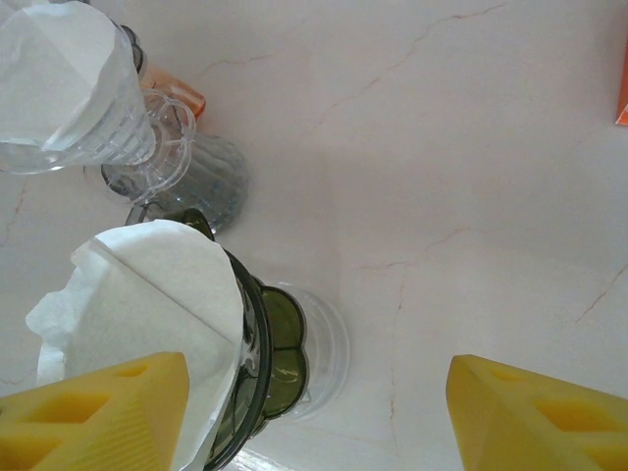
- Are the camera and the spot at pixel (152,454) less than 18 centimeters apart? Write 1 for yes and 0 for no.
- 1
- The spot at pixel (357,370) — depth? Tell me briefly.
- 30.0 centimeters from the camera.
- In terms of distance to the camera, which is greater: the spot at pixel (562,146) or the spot at pixel (247,389)? Answer in a sentence.
- It would be the spot at pixel (562,146).
- Is the spot at pixel (258,399) nearer the camera than the spot at pixel (607,414), or is it the reverse? Answer in a sentence.
- The spot at pixel (607,414) is nearer.
